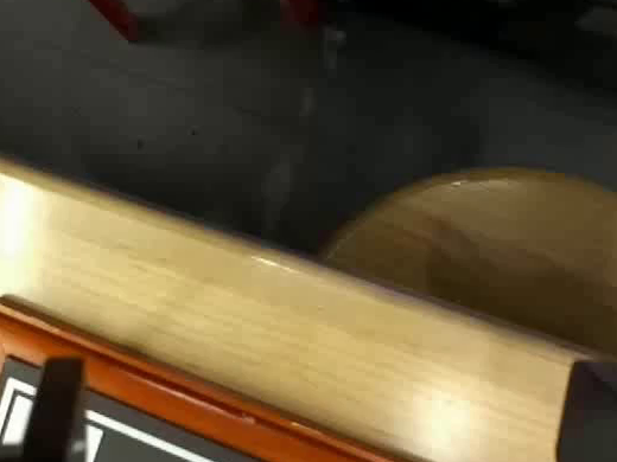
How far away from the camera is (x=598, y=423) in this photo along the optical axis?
0.155 meters

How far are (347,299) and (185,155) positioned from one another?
2.960ft

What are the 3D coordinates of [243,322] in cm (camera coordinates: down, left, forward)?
(3.8, 2.7, 36.3)

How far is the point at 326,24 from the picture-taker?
3.991 feet

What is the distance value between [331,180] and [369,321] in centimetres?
85.9

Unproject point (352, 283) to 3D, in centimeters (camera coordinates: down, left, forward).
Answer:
(2.2, -1.7, 36.3)

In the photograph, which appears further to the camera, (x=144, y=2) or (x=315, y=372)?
(x=144, y=2)

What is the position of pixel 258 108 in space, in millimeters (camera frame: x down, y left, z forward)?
(-169, 72, 1223)

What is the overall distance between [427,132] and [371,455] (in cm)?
89.3

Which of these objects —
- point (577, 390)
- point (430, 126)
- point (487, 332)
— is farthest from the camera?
point (430, 126)

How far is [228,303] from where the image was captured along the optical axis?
0.364 metres

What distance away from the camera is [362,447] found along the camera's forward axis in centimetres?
34.9

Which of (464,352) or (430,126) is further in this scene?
(430,126)

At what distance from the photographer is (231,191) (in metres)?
1.224

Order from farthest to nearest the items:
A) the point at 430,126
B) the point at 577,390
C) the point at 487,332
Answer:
the point at 430,126
the point at 487,332
the point at 577,390

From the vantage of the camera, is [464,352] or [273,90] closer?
[464,352]

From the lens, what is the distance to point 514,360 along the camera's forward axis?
0.352 meters

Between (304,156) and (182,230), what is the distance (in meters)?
0.852

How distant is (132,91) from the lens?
4.072 ft

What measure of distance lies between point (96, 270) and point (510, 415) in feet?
0.588

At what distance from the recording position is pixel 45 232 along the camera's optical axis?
1.223ft

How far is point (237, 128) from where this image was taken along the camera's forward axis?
122.5cm

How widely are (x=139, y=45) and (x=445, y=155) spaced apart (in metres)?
0.451
